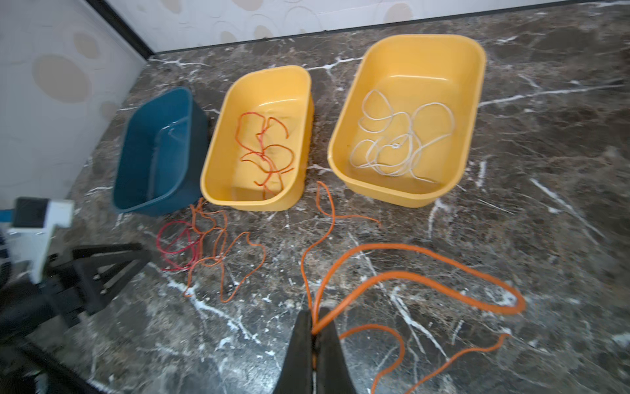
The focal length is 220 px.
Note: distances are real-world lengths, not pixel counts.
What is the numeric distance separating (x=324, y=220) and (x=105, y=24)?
0.843m

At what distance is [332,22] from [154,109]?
1.443ft

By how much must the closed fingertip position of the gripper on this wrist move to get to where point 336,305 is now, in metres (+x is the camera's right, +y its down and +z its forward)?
(0.029, 0.085, 0.196)

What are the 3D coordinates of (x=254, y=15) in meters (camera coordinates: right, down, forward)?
(-0.150, -0.415, 0.543)

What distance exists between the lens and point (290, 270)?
12.72 inches

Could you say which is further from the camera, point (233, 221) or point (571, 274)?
point (233, 221)

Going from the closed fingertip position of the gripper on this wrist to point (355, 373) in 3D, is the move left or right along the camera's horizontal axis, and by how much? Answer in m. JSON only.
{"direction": "right", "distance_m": 0.049}

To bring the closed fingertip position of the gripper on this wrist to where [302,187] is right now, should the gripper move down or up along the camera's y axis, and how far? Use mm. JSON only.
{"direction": "up", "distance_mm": 61}

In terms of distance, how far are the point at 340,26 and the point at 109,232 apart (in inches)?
25.86

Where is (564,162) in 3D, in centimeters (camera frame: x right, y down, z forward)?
(31.4, -3.9, 27.6)

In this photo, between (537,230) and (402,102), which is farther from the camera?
(402,102)

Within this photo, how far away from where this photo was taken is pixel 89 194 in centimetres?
52.0

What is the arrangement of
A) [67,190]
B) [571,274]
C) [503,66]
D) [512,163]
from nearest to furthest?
[571,274], [512,163], [503,66], [67,190]

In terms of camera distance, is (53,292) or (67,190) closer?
(53,292)

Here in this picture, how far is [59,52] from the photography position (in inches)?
21.82

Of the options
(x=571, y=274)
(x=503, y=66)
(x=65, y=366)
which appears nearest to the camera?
(x=571, y=274)

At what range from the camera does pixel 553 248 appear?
24.9cm

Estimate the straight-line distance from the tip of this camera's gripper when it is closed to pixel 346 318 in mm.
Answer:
214

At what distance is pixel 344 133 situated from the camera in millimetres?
327

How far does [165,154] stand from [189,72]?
9.61 inches

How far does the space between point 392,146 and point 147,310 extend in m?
0.472

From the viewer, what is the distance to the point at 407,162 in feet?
1.068

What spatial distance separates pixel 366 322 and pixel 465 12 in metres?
0.552

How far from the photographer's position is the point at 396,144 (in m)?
0.338

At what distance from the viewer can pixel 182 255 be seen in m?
0.385

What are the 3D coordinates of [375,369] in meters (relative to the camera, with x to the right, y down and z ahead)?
(0.070, 0.189, 0.254)

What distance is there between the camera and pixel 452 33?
396 millimetres
